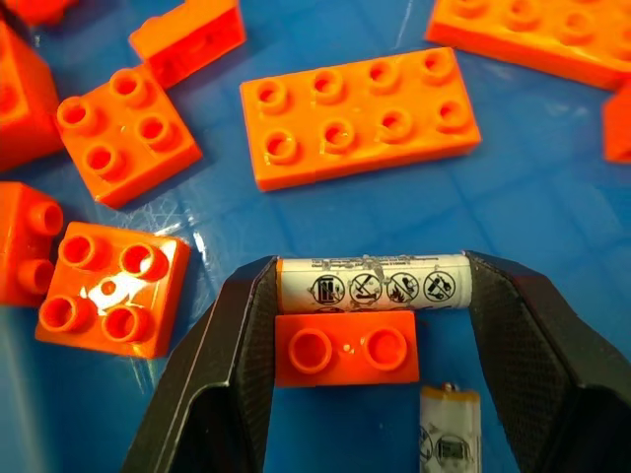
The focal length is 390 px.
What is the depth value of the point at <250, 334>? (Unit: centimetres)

It's about 6.8 cm away.

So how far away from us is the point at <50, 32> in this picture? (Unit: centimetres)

Somewhere near 13.1 cm.

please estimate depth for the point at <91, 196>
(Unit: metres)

It's 0.115 m away.

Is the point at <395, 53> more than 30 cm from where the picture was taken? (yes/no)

no

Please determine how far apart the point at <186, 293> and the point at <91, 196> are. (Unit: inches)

Straight line: 1.6 in.

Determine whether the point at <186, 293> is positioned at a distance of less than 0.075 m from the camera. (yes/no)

no

